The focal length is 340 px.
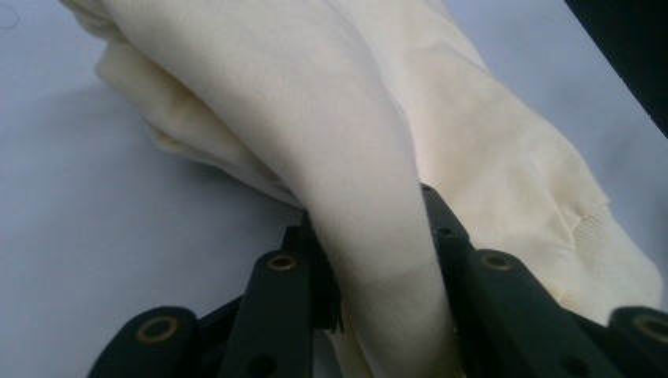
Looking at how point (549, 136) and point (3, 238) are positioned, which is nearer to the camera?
point (3, 238)

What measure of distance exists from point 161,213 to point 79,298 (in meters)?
0.03

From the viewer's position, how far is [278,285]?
2.60 inches

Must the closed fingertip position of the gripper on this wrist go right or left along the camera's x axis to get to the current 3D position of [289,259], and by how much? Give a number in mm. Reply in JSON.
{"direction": "left", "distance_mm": 20}

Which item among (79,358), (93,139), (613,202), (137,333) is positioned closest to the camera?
(137,333)

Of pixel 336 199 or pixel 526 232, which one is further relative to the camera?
pixel 526 232

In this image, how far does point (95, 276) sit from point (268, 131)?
0.07 m

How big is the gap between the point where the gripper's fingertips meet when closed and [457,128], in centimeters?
4.3

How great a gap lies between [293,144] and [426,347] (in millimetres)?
49

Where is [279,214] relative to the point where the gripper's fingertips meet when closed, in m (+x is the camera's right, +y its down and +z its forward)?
(-0.028, 0.001, 0.001)

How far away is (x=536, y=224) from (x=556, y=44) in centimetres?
30.9

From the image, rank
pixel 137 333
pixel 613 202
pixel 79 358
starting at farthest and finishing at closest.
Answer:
pixel 613 202
pixel 79 358
pixel 137 333

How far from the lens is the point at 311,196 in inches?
2.59

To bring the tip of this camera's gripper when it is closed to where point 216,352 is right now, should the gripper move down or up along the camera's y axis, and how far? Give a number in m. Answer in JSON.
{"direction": "down", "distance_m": 0.024}

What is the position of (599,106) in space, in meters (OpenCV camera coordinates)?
(0.247, -0.077, 0.316)

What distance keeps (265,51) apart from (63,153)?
2.98 inches

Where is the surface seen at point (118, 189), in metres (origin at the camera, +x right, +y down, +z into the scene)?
(-0.066, 0.000, 0.104)

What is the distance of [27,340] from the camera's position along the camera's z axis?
0.270ft

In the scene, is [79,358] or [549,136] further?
[549,136]

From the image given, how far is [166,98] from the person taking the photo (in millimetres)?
73

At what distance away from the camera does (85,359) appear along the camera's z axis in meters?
0.09

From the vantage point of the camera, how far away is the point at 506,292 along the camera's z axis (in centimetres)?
6.2

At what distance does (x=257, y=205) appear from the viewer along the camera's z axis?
12.1 cm

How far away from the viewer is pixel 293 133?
0.216 feet

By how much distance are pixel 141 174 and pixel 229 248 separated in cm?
3.6

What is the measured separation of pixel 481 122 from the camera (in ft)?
0.38

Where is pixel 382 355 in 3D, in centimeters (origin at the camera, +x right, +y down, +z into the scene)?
(1.0, 3.5, 7.2)
